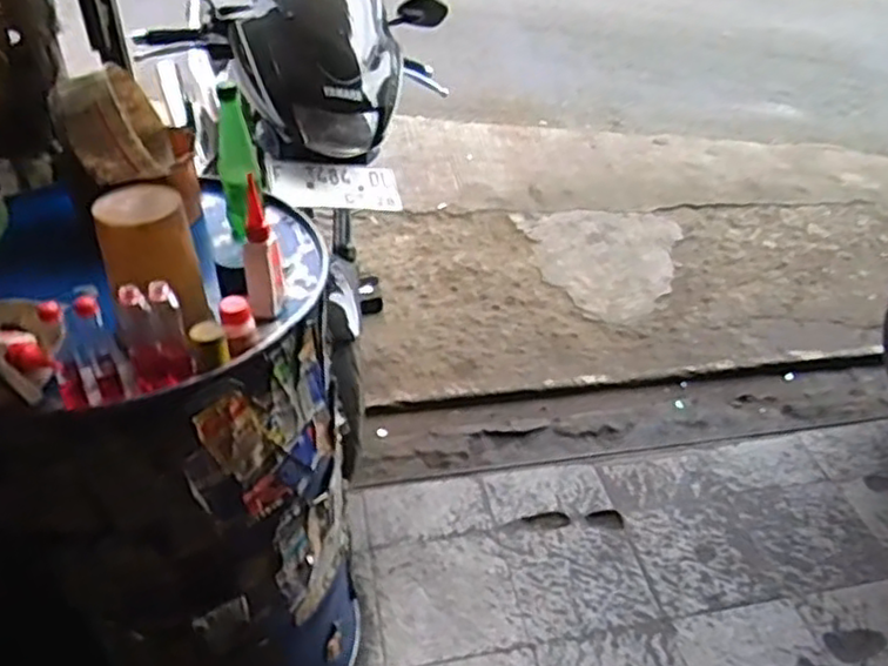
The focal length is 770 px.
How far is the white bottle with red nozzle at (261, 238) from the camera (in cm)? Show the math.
Opposite edges: (251, 173), (269, 321)
True span ≈ 18.9 cm
Span in the image = √((269 - 251)² + (321 - 173)²) = 149 px
Distance = focal length × true span / span in the image = 770 × 18.9 / 149 = 97.7 cm
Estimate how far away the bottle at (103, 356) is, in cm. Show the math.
Opposite edges: (92, 294), (109, 404)
True span ≈ 12.0 cm
Span in the image = √((109 - 92)² + (404 - 294)²) = 111 px
Distance = focal length × true span / span in the image = 770 × 12.0 / 111 = 83.2 cm
